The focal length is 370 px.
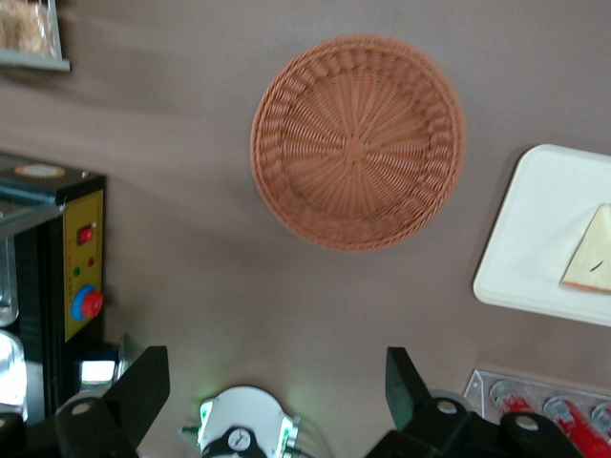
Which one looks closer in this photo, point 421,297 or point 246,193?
point 246,193

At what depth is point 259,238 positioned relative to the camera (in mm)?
621

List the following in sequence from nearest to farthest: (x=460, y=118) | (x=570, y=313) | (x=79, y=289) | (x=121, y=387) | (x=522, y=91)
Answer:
1. (x=121, y=387)
2. (x=460, y=118)
3. (x=522, y=91)
4. (x=79, y=289)
5. (x=570, y=313)

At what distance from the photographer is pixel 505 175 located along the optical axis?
561 millimetres

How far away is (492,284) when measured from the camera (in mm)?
620

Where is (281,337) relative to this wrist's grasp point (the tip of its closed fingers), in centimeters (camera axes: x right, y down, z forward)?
(-3.8, 13.9, 52.0)

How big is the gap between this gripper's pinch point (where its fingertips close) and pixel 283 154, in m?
0.430

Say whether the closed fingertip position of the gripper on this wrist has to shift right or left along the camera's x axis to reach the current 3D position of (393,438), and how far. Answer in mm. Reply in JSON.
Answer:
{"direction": "right", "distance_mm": 32}

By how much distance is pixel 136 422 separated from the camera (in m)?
0.121

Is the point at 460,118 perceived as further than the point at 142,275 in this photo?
No

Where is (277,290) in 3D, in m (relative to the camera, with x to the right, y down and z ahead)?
(-0.054, 0.099, 0.652)

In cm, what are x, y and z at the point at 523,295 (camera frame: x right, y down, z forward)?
(36.4, 10.4, 62.2)

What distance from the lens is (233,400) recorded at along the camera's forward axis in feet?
2.261

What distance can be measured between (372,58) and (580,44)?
0.932 feet

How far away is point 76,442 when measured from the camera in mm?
89

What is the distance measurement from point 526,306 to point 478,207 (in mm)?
202

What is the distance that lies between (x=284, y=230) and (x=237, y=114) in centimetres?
19.6

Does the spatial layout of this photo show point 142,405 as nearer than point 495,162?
Yes

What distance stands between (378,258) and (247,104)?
320 mm

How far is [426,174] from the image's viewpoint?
1.784ft

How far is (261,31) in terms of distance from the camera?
1.695 feet

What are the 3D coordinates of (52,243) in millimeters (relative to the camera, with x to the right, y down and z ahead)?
(-349, 13, 504)

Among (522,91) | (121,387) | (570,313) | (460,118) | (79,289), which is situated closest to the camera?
(121,387)

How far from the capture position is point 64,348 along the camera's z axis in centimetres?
58.2

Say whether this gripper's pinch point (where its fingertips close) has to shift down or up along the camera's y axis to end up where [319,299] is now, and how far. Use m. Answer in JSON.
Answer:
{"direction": "down", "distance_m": 0.062}

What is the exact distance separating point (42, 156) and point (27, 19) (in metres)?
0.198

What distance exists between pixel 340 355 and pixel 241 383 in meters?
0.206
